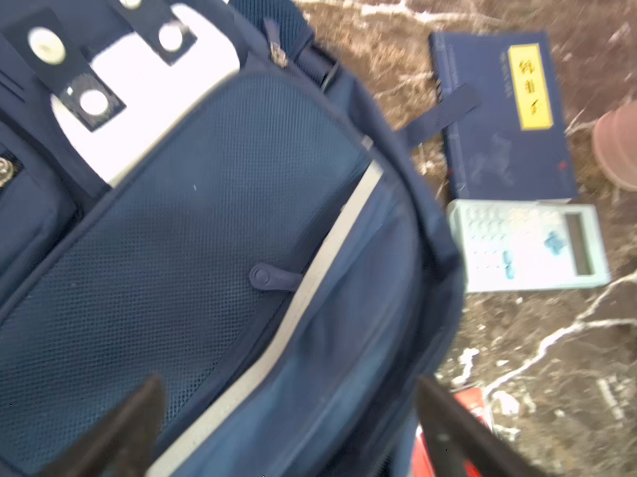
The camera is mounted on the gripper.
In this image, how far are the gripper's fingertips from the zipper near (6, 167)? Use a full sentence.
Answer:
Distance from the claw tips to the zipper near (6, 167) is estimated at 0.185 m.
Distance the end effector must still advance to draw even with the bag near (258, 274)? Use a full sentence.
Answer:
Counting only the direction the gripper points, the bag near (258, 274) is ahead of the jaw tips by 0.073 m.
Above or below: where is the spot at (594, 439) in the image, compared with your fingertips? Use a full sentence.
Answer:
In the image, the spot at (594, 439) is below the fingertips.
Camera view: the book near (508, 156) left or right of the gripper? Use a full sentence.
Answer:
The side of the gripper that the book near (508, 156) is on is the right.
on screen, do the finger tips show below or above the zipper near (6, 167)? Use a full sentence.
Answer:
In the image, the finger tips are below the zipper near (6, 167).
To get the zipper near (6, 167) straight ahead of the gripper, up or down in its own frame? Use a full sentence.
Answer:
In the end effector's frame, pointing straight at the zipper near (6, 167) requires the gripper to move up.
